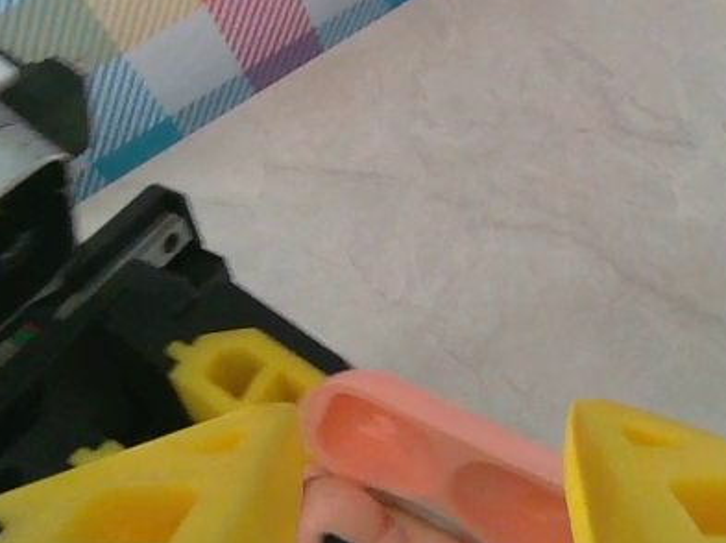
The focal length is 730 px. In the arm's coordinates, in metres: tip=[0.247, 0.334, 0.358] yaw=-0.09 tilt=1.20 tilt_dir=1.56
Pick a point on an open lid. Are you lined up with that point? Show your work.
Open lid: at (457, 468)
Going straight down, the gripper lands at: (488, 541)
Gap right in the image ~ -0.004 m
Gap up in the image ~ 0.012 m
Image right, in the arm's axes = (cos(yaw), sin(yaw)) = (cos(-0.09), sin(-0.09)) = (0.996, -0.090)
Image up, in the arm's axes = (-sin(yaw), cos(yaw)) = (0.090, 0.996)
Move = gap right * image right + gap up * image up = -0.004 * (0.996, -0.090) + 0.012 * (0.090, 0.996) = (-0.003, 0.012) m
New position = tip + move = (0.247, 0.334) + (-0.003, 0.012) = (0.244, 0.346) m
Distance to move = sqrt((-0.003)**2 + 0.012**2) = 0.012 m
Lined up (within 0.02 m)? 0.012 < 0.02, so yes
